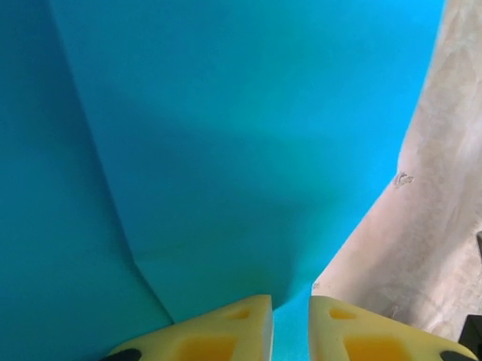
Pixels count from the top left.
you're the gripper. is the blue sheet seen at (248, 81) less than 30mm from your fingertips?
nope
